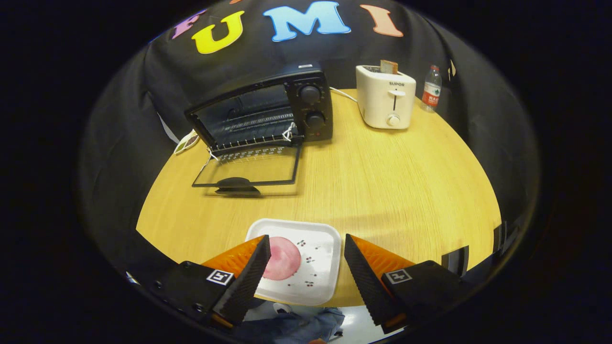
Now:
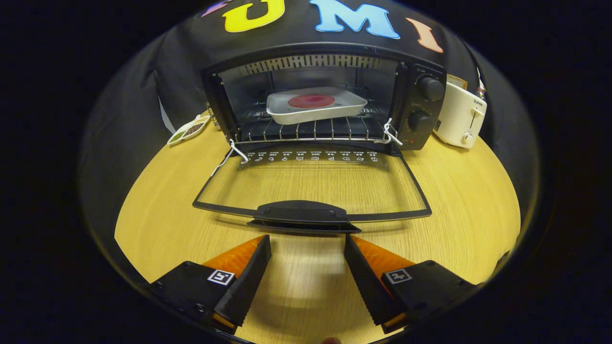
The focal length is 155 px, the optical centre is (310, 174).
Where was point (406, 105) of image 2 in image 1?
[299, 111]
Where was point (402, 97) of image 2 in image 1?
[295, 107]
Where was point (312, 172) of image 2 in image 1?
[254, 163]
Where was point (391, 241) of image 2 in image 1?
[281, 198]
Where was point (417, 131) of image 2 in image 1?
[316, 126]
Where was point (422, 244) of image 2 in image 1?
[302, 203]
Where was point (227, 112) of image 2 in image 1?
[207, 135]
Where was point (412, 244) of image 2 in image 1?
[295, 202]
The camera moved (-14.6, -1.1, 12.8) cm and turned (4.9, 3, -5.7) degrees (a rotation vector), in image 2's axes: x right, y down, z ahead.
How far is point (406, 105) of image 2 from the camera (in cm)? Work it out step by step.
Same point in image 1: (299, 111)
Lens distortion: too large to triangulate
Estimated depth ≈ 15.0 cm
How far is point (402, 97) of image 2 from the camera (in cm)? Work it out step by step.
Same point in image 1: (295, 107)
Lens distortion: too large to triangulate
Estimated depth ≈ 14.6 cm
